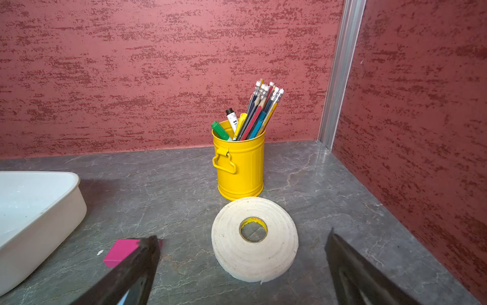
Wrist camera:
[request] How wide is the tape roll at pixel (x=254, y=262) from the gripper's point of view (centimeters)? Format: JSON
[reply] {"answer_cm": 11.9}
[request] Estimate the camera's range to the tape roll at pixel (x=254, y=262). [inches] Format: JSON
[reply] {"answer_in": 8.4}
